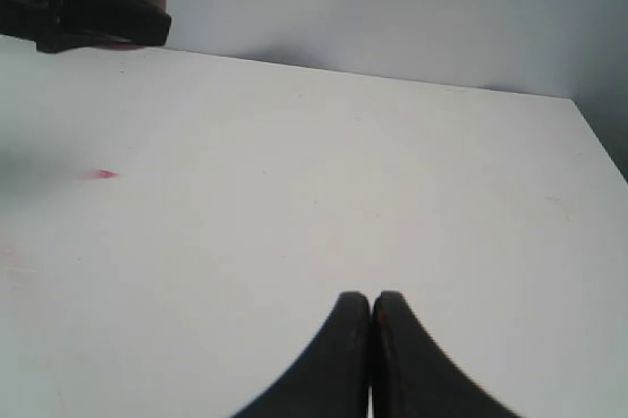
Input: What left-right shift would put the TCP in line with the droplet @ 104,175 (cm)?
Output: left: 20.9 cm
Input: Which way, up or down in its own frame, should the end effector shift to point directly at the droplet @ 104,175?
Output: down
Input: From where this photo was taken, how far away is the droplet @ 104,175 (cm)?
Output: 46.2 cm
